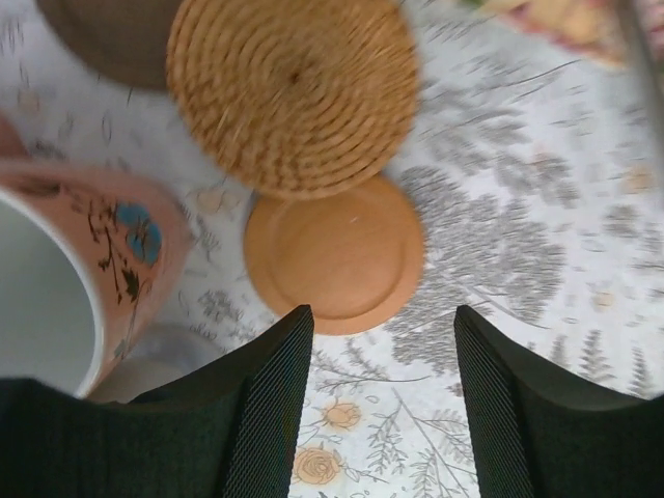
Question: In gripper-forward terms, how far away is the woven coaster at (293, 93) from the tips? No need to be exact.
Answer: About 4 inches along the axis.

Question: Give the distance from the end effector fingertips to the pink flowered mug at (12, 280). No need to be exact.
Answer: The pink flowered mug at (12, 280) is 6 inches away.

Question: Distance, please: fingertips to the smooth brown coaster at (334, 254). No need to be exact.
Answer: The fingertips are 3 inches from the smooth brown coaster at (334, 254).

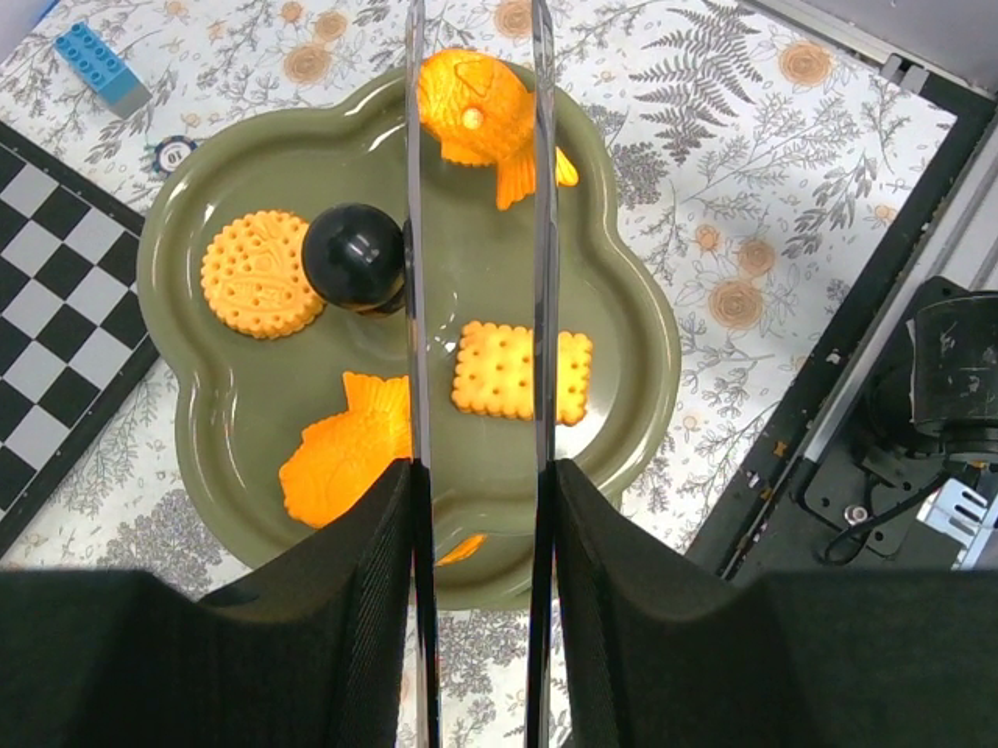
Question: In gripper-forward terms, how far away is the fish biscuit at (476, 102) from the tips? No need to be exact.
Answer: About 4 inches along the axis.

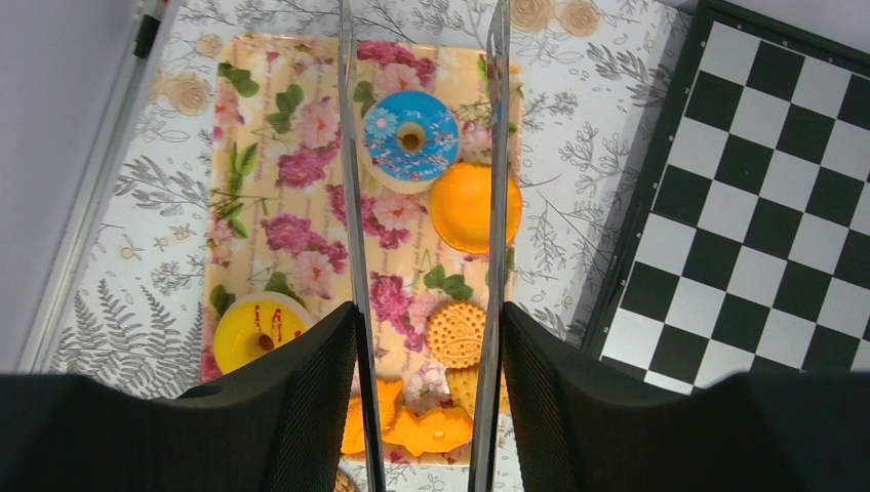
Question: In gripper-forward terms, how far away is the blue doughnut at (411, 138) from the tips? No need to be exact.
Answer: About 6 inches along the axis.

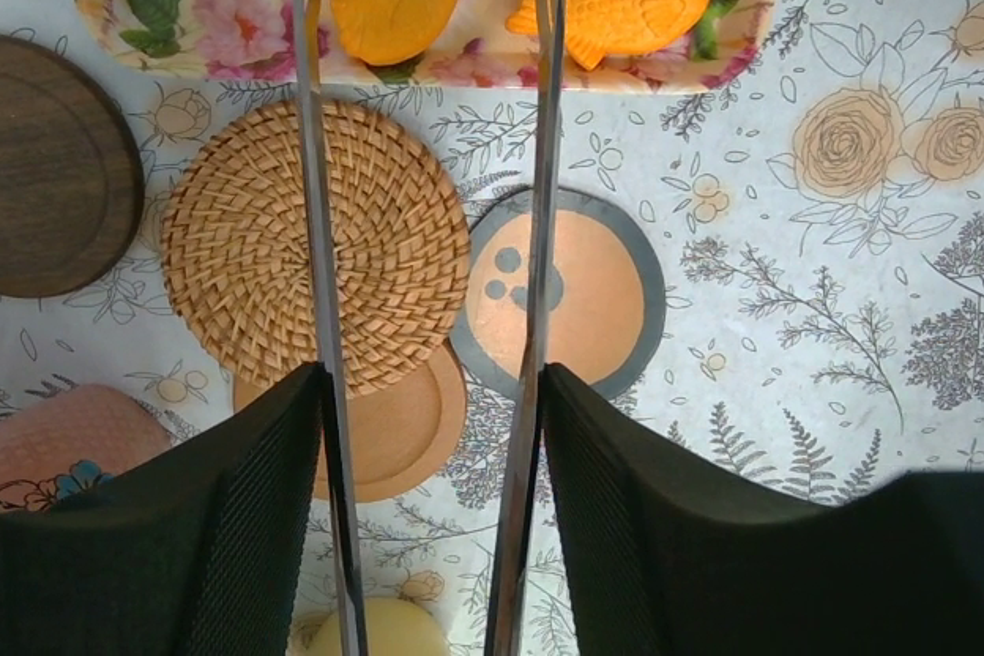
Question: In gripper-forward terms, how far away is the woven coaster at (248, 248) from the tips? No need to be exact.
Answer: About 3 inches along the axis.

